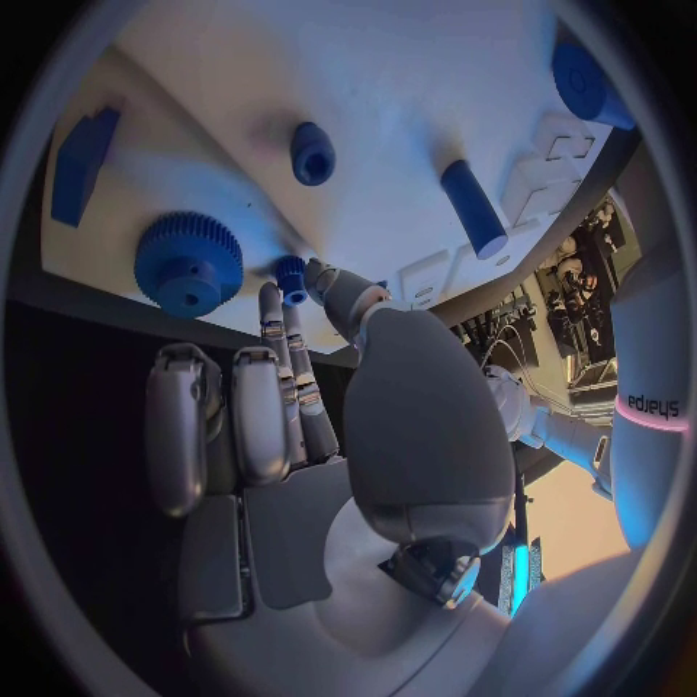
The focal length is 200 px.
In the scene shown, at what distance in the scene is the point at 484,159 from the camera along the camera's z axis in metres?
0.068

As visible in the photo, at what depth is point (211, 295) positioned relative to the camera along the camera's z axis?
0.091m

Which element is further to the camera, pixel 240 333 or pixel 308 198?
pixel 240 333

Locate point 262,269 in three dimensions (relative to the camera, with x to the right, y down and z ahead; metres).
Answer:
(-0.054, -0.042, 0.120)

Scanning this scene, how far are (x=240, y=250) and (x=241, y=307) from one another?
59 millimetres

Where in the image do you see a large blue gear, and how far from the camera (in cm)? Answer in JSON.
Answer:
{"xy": [189, 262], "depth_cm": 7.4}

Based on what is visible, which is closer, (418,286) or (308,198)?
(308,198)

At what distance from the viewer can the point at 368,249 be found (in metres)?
0.131

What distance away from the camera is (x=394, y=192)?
8.3cm

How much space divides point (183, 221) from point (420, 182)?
0.372 feet

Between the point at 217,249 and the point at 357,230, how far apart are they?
0.077 meters

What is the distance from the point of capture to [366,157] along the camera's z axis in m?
0.064

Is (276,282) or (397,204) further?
(276,282)

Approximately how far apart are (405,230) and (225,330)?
0.172m

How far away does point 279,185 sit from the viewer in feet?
0.210

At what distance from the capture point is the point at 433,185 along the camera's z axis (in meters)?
0.082

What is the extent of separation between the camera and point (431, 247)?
15.6 cm

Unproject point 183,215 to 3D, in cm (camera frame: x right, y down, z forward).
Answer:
(-7.4, -4.9, 6.5)
